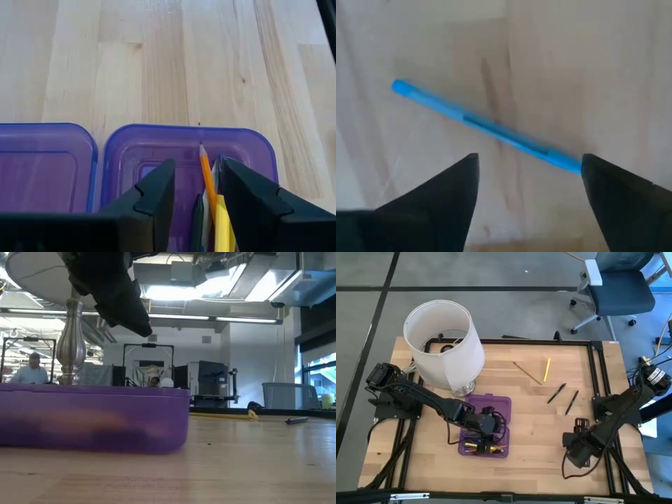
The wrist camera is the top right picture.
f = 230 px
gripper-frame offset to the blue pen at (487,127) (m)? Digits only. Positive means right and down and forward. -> (-0.025, +0.000, +0.047)
